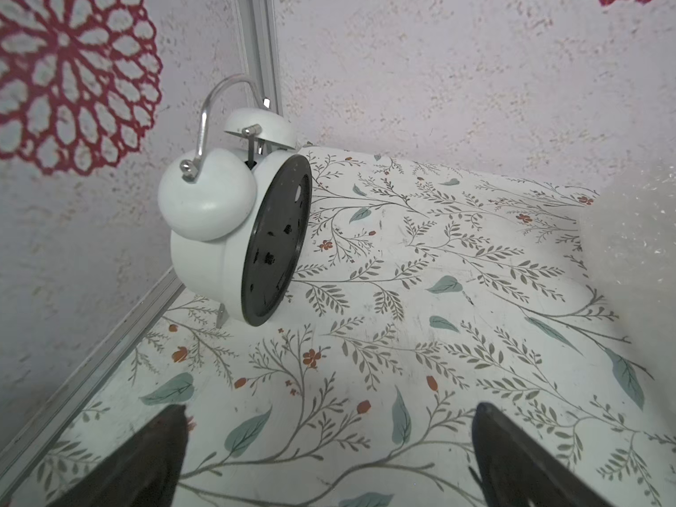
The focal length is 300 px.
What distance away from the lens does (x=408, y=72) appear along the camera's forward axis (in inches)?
14.25

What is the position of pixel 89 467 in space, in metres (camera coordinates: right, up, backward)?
(-0.141, -0.114, -0.170)

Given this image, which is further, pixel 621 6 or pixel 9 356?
pixel 621 6

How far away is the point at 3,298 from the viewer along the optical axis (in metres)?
0.20

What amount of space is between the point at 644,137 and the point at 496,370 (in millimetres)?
332

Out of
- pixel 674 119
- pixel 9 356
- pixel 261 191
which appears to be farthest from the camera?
pixel 674 119

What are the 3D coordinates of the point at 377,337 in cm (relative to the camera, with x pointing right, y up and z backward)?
(2.9, -5.9, -22.2)

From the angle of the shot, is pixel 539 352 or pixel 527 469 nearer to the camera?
pixel 527 469

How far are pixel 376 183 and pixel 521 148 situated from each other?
19.0 centimetres

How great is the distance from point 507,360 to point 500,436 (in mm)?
147

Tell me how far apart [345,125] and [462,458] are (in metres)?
0.39

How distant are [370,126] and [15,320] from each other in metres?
0.40

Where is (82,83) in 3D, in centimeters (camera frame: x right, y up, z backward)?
(-19.0, 11.9, -21.9)

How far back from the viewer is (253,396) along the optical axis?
195 millimetres

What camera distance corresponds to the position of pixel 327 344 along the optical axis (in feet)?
0.72

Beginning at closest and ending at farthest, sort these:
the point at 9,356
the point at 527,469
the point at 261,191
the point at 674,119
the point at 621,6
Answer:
the point at 527,469
the point at 261,191
the point at 9,356
the point at 621,6
the point at 674,119

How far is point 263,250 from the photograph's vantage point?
0.593 feet

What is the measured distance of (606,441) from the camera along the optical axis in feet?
0.57

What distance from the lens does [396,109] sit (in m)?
0.39

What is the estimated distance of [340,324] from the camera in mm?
231

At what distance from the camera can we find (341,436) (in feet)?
0.59

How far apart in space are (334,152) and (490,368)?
0.32 meters

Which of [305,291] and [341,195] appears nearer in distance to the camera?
[305,291]
